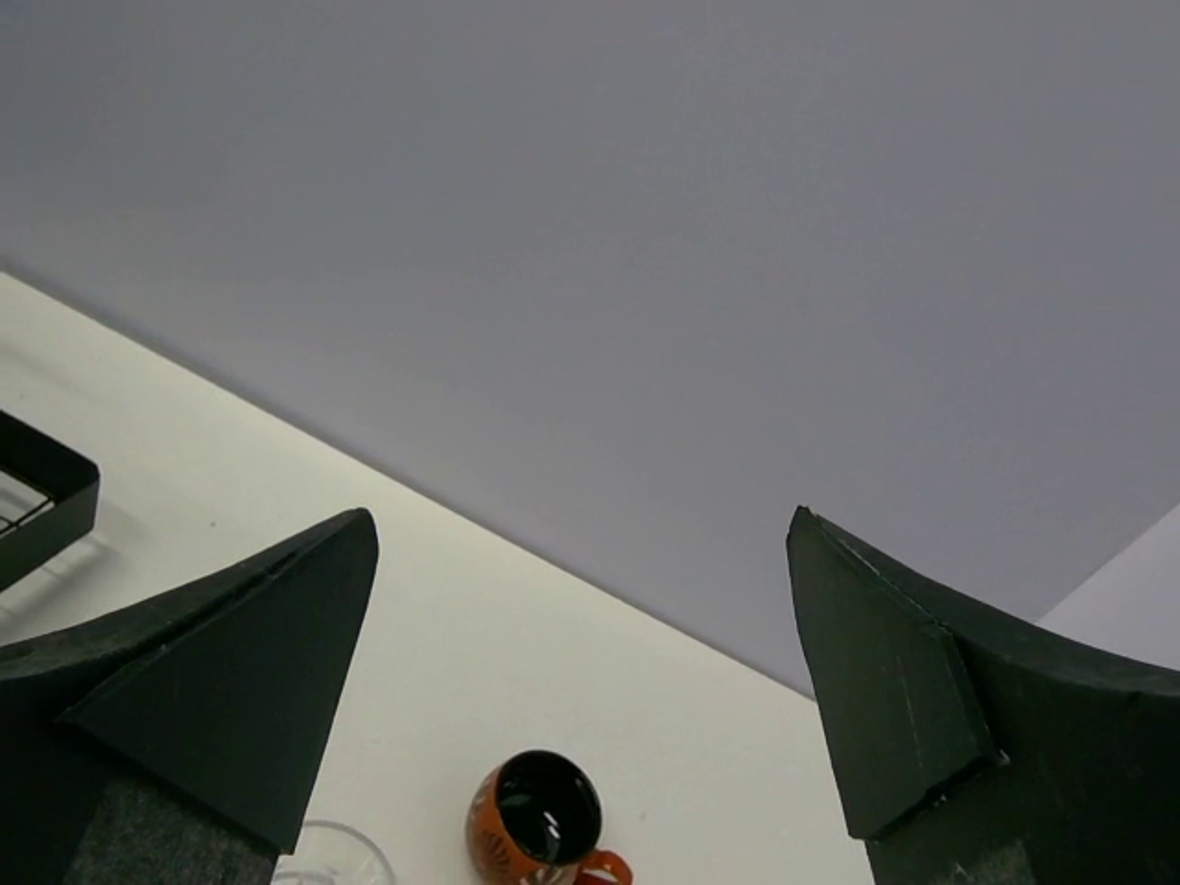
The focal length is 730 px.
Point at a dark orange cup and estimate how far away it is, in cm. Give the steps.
Position in the image: (535, 819)
Edge pixels: (467, 817), (601, 817)
Apparent size = 601 − 467 = 134 px
True size ≈ 8.4 cm
Distance from the camera = focal length × true size ÷ apparent size = 730 × 8.4 ÷ 134 = 45.8 cm
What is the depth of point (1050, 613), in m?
0.626
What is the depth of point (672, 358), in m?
0.587
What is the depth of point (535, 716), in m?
0.565
